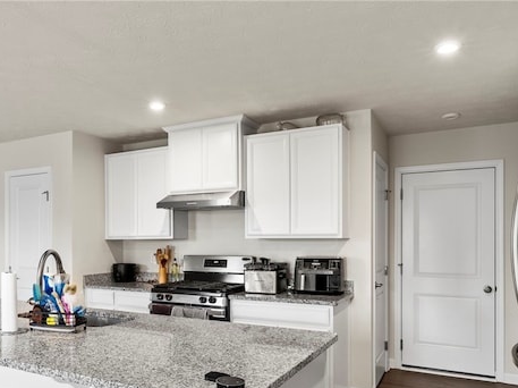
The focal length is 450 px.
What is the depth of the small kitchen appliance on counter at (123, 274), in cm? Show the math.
Endpoints: (111, 272), (138, 272)
True span ≈ 28.9 cm
Span in pixels = 138 − 111 = 27 px
Depth = focal length × true span / span in pixels = 450 × 28.9 / 27 = 481.7 cm
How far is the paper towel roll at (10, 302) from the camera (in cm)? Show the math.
Endpoints: (9, 271), (9, 333)
True span ≈ 28.1 cm
Span in pixels = 333 − 271 = 62 px
Depth = focal length × true span / span in pixels = 450 × 28.1 / 62 = 204.0 cm
